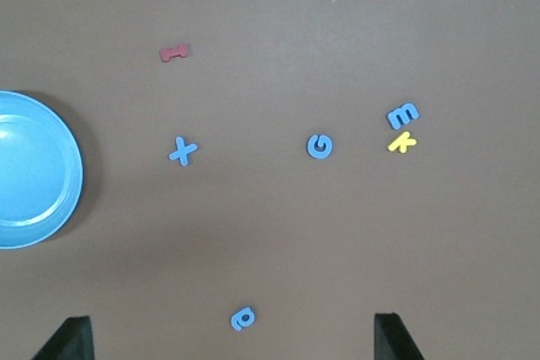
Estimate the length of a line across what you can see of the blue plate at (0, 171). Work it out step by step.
True span ≈ 19.6 cm
Endpoints: (0, 91), (0, 248)
Span in the image = 248 − 91 = 157 px
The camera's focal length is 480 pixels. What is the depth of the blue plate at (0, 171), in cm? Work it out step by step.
Depth = focal length × true span ÷ span in the image = 480 × 19.6 ÷ 157 = 59.9 cm
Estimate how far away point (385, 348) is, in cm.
13.4
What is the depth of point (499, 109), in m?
0.628
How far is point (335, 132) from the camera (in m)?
0.621
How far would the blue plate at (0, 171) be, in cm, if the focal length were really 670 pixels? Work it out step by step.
Depth = focal length × true span ÷ span in the image = 670 × 19.6 ÷ 157 = 83.6 cm
